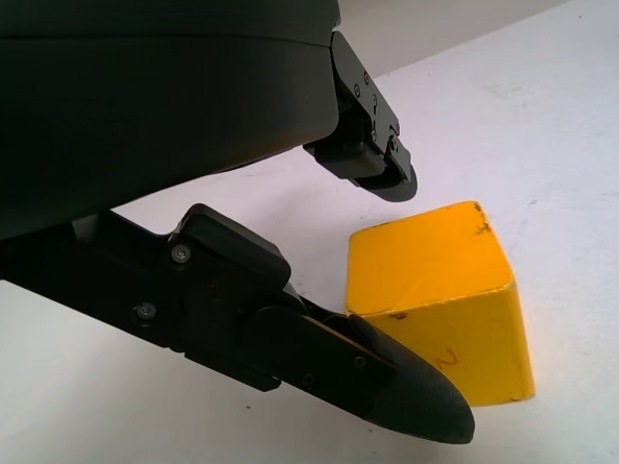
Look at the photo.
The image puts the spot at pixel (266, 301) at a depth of 9 cm.
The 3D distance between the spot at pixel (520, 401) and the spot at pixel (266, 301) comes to 11 cm.
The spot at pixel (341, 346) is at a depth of 9 cm.
